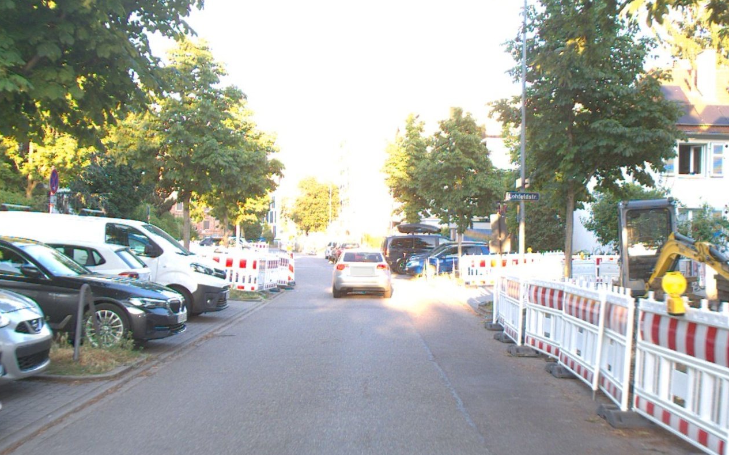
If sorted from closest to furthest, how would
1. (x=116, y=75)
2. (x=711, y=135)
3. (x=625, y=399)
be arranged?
(x=625, y=399) < (x=116, y=75) < (x=711, y=135)

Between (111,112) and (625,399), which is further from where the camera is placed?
(111,112)

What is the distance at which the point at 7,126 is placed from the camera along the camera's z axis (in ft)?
37.8

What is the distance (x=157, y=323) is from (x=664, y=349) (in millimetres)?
7647

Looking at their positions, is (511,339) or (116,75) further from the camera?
(511,339)

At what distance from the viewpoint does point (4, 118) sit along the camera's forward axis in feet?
37.8

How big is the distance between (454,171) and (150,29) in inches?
1077

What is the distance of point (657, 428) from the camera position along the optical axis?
797 centimetres

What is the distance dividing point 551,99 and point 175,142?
9982mm

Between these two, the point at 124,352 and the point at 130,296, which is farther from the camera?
the point at 130,296

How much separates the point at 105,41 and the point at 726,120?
32.4m

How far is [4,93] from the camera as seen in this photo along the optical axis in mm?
11368

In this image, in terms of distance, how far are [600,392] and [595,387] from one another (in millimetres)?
78

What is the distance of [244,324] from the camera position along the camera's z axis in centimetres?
1824

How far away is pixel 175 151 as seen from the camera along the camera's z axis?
24932 mm

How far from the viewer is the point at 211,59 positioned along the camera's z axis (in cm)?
2589

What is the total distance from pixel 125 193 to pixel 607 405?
51.6 meters

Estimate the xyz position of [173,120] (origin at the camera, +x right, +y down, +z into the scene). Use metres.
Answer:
(-5.14, -2.75, 25.22)

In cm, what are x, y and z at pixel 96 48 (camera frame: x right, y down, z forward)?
(-330, -211, 1159)

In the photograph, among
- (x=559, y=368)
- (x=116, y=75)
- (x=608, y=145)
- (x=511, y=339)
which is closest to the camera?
(x=559, y=368)

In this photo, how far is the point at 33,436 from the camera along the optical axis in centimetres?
759

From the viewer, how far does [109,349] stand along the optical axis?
38.8 feet

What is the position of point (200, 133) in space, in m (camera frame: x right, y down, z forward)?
(-4.59, -2.51, 26.31)
